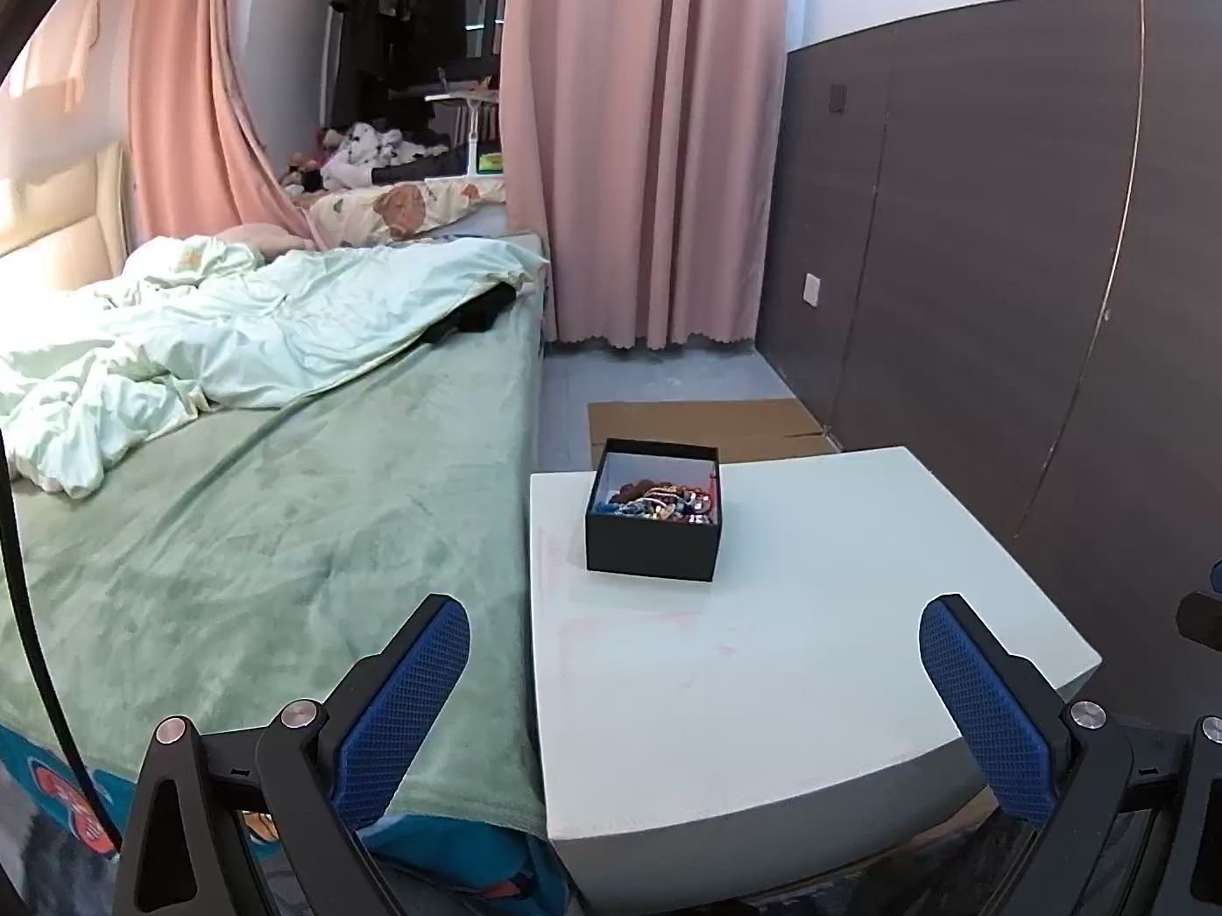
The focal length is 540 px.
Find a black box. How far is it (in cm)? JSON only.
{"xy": [625, 545], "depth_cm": 40.8}
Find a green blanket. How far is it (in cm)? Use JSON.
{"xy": [250, 553], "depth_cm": 36.4}
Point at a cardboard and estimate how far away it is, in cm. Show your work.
Pixel: (742, 430)
Endpoints: (590, 434), (821, 429)
Size in the image = sqrt((821 - 590)^2 + (434 - 429)^2) = 231 px
Physical size: about 67.6 cm
Distance = focal length * physical size / size in the image = 540 * 67.6 / 231 = 158.0 cm
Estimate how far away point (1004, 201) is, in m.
0.795
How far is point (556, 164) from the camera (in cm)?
155.9
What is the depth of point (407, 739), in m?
0.077
